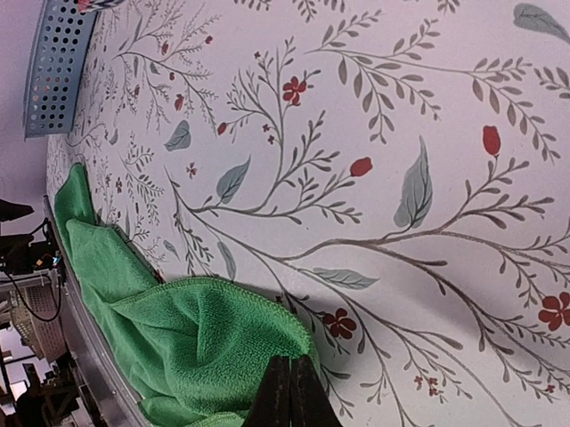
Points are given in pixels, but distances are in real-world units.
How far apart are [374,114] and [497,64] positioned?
50 millimetres

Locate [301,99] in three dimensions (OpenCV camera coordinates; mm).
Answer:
(7, -49, 127)

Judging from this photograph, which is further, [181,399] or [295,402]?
[181,399]

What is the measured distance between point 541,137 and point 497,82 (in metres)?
0.023

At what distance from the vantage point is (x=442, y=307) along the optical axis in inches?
3.86

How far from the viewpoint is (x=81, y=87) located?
1.179ft

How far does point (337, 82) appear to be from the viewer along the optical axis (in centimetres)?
11.6

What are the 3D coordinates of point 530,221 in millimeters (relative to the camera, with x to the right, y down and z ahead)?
(79, 3, 77)

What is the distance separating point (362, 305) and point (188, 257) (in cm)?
12.4

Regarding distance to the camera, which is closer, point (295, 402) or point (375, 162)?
point (295, 402)

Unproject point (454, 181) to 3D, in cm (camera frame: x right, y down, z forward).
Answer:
(5.7, -1.0, 9.2)

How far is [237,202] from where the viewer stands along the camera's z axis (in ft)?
0.521

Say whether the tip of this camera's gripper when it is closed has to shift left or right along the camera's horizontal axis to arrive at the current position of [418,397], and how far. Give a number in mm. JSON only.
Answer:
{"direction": "right", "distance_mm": 55}

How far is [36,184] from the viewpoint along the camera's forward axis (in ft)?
2.172

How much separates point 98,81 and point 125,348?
1.076 feet

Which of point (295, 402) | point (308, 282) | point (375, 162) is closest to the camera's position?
point (295, 402)

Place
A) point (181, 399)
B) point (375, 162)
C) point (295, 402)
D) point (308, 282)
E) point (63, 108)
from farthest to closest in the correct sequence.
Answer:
point (63, 108)
point (181, 399)
point (308, 282)
point (375, 162)
point (295, 402)

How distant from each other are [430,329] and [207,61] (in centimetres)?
18.2

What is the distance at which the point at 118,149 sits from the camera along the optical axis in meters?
0.259

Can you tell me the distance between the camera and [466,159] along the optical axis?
0.292ft

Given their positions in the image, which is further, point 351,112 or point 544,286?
point 351,112

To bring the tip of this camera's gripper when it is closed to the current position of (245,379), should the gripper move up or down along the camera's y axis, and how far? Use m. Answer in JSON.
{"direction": "down", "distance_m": 0.036}

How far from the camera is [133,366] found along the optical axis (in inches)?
11.13

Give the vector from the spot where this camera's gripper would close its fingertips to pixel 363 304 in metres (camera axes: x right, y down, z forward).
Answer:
(0.030, -0.014, 0.025)

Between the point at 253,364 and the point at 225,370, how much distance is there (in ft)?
0.057

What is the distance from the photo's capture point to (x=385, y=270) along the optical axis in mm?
112

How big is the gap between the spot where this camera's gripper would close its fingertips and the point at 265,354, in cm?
5.5
